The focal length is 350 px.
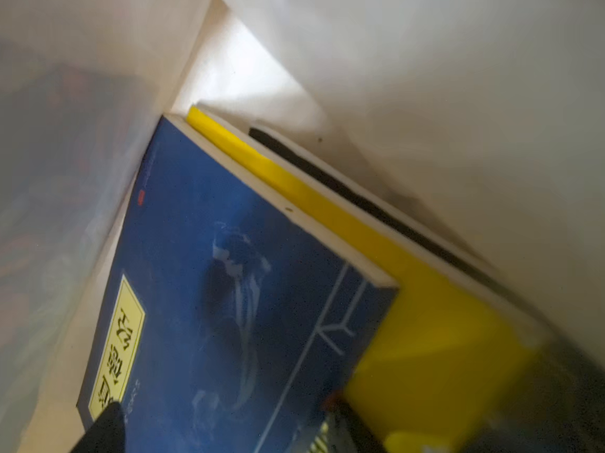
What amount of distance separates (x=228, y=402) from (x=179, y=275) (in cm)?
4.4

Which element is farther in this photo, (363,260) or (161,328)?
(161,328)

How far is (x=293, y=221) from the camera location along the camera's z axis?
9.7cm

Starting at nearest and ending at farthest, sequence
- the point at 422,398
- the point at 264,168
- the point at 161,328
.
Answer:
the point at 422,398
the point at 264,168
the point at 161,328

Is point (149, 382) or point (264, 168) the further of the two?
point (149, 382)

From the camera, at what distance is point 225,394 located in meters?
0.112

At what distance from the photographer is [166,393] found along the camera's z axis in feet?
0.424

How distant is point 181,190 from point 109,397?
106mm

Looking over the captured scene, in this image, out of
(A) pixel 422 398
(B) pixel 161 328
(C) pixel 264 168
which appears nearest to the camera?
(A) pixel 422 398

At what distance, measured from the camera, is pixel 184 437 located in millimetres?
122

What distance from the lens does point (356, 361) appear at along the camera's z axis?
92 mm

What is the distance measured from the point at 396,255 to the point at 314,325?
0.084 feet

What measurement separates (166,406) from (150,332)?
2.7cm

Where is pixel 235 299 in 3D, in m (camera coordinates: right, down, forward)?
(-0.022, 0.021, 0.109)

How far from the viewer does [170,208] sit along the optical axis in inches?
5.12

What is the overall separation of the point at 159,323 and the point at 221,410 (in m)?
0.042

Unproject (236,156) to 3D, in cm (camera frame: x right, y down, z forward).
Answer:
(-2.3, -2.2, 11.8)

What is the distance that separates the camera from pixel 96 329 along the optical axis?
166mm

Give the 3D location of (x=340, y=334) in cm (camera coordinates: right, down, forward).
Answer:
(0.8, 2.4, 8.9)

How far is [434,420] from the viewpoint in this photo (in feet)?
0.284

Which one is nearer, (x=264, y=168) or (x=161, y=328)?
(x=264, y=168)

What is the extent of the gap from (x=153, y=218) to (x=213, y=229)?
3.7 centimetres

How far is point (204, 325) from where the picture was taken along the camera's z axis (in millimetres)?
118
